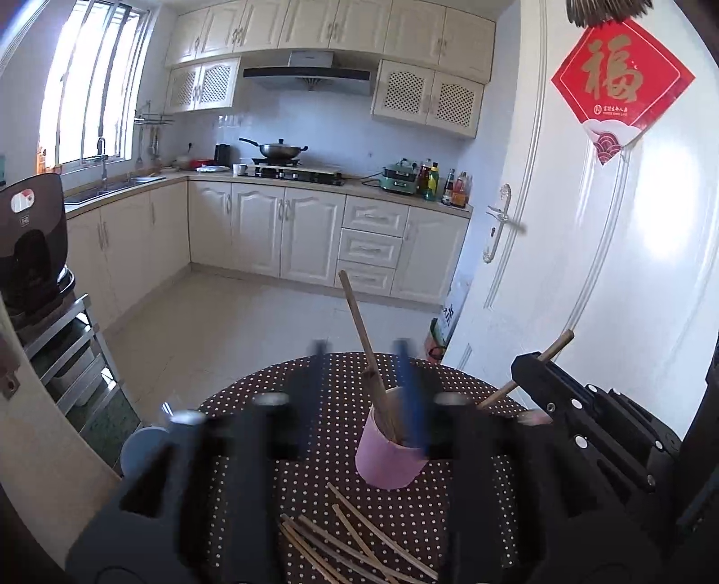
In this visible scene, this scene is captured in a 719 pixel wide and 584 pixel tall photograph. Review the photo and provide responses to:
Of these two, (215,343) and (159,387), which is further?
(215,343)

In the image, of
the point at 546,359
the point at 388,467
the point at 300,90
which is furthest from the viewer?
the point at 300,90

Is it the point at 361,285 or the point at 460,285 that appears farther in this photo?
the point at 361,285

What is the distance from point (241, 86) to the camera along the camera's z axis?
5.306 feet

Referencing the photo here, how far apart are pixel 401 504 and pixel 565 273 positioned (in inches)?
20.65

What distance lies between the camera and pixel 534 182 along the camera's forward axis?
586 millimetres

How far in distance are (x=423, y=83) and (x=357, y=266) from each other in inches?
53.09

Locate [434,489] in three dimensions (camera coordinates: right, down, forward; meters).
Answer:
(0.084, 0.246, 0.246)

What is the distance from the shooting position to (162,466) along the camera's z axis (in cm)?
4.4

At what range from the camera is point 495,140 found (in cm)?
135.5

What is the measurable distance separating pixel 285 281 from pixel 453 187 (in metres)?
1.323

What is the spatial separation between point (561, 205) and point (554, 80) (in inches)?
13.55

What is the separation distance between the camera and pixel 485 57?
1307 millimetres

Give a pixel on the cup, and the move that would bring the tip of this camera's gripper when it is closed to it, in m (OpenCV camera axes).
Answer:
[390, 449], offset (0.024, 0.116, 0.079)

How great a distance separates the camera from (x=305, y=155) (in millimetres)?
1983

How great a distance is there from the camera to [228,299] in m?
1.651

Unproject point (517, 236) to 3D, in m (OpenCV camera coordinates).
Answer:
(0.417, -0.112, 0.664)

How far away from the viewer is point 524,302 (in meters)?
0.611
